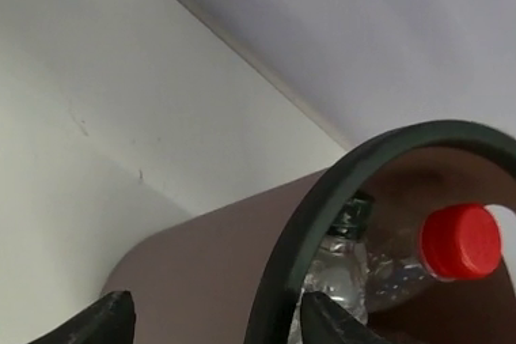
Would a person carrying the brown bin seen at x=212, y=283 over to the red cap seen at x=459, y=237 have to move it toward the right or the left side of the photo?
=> right
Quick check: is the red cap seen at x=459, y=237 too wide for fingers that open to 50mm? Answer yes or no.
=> no
